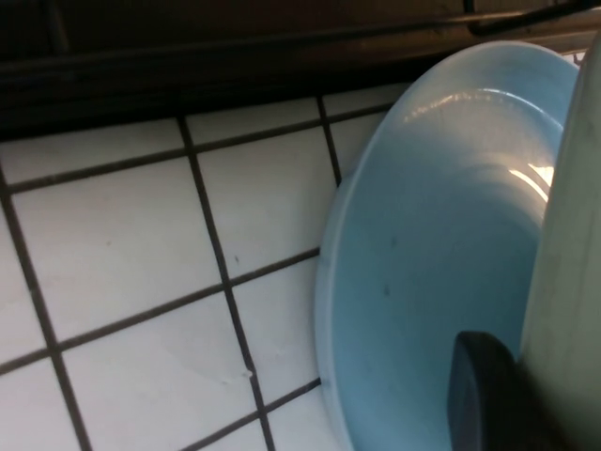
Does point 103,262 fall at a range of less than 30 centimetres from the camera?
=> yes
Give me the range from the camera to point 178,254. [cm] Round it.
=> 19 centimetres
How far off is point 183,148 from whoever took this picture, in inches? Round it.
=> 8 inches
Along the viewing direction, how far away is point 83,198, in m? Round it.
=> 0.18 metres
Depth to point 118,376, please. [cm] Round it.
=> 18 centimetres
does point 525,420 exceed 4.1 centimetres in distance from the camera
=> yes
